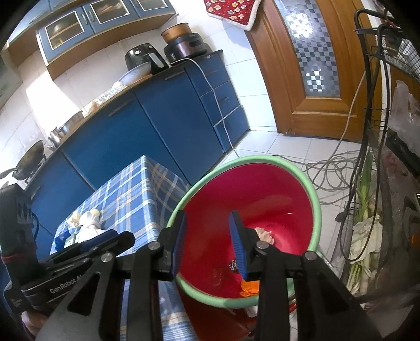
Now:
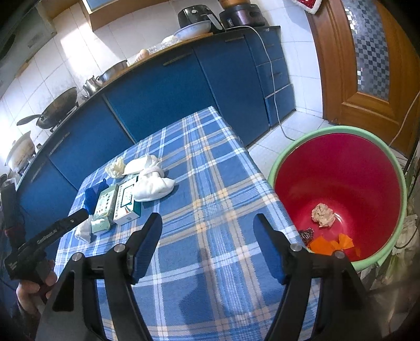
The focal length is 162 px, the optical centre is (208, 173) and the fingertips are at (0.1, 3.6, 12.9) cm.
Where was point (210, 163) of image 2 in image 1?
[127, 214]
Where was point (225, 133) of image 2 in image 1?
[142, 185]
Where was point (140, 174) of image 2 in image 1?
[84, 226]
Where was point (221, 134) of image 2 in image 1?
[140, 187]
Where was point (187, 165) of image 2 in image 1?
[115, 217]
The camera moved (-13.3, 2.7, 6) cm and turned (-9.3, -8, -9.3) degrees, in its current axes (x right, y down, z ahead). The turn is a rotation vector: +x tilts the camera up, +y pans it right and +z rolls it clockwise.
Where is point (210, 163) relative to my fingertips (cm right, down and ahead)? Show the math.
In image 1: (127, 214)
Lens distortion: too large to triangulate
Depth by eye ≈ 26.1 cm
Right of the camera = (x - centre x) × depth / focal length = (210 - 208) × 26.1 / 162 = 0.3 cm
Down from the camera = (y - centre y) × depth / focal length = (163 - 173) × 26.1 / 162 = -1.6 cm
Offset = (right, down, depth) - fingertips = (0.3, -1.6, 26.1) - (0.1, 3.6, 12.9) = (0.2, -5.2, 13.2) cm
Would the fingertips close on that exact spot? no
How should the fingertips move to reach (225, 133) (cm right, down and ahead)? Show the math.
In image 1: (142, 185)
Lens distortion: too large to triangulate
Depth by eye ≈ 30.9 cm
Right of the camera ≈ 3.5 cm
Down from the camera ≈ -7.8 cm
Offset = (right, down, depth) - fingertips = (3.5, -7.8, 30.9) - (0.1, 3.6, 12.9) = (3.4, -11.4, 18.0) cm
Would the fingertips close on that exact spot? no
